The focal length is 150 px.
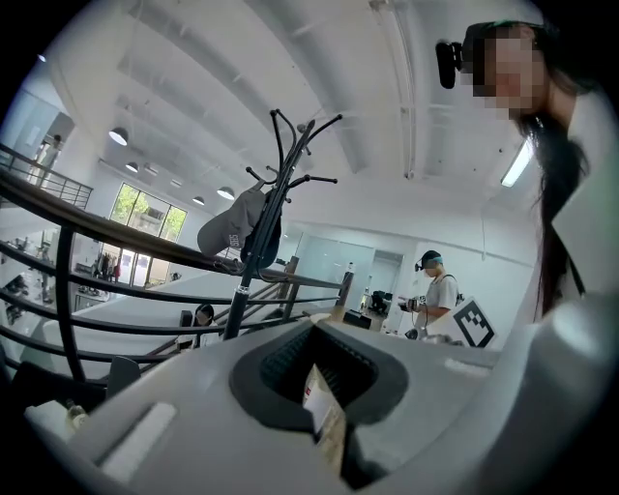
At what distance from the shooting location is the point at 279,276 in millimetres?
1010

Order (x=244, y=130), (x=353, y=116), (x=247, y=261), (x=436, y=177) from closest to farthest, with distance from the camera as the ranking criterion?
(x=247, y=261) < (x=353, y=116) < (x=436, y=177) < (x=244, y=130)

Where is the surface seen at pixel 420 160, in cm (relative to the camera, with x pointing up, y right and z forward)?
(155.5, 191.6, 197.9)

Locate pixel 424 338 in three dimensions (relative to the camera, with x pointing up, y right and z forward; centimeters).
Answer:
(-11.8, 14.6, 14.3)

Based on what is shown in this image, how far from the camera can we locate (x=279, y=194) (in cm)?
48.9

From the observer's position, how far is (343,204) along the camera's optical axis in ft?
9.93

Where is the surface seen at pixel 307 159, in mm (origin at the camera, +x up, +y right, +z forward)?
(2221, -102, 3292)

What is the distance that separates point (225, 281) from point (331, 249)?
3.44 metres

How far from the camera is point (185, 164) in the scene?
3693 mm

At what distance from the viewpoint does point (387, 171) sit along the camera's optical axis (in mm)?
2776

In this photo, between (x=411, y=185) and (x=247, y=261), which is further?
(x=411, y=185)

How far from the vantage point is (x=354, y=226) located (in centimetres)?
278.5

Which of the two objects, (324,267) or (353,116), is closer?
(353,116)

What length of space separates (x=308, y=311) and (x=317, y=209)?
248.7 cm

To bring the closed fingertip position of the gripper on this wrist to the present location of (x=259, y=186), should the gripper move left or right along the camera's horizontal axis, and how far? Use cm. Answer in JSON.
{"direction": "left", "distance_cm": 18.3}

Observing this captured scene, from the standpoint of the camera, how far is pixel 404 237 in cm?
238.1

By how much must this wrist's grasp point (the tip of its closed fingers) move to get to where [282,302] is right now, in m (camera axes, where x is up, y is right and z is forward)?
(-0.399, -0.244, 1.057)

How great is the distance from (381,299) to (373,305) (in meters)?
0.47

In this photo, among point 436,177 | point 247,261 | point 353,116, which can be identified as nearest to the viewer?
point 247,261

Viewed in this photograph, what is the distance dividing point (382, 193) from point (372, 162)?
73.1 centimetres

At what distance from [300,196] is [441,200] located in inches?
124.30

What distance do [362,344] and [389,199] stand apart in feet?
10.28

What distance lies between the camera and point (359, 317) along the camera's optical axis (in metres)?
1.30

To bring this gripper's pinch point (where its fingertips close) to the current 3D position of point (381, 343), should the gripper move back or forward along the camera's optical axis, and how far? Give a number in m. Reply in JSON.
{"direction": "back", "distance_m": 0.047}

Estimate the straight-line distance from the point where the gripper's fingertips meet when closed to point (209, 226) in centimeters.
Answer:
41.1

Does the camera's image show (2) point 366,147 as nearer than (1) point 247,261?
No

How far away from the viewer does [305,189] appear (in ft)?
12.02
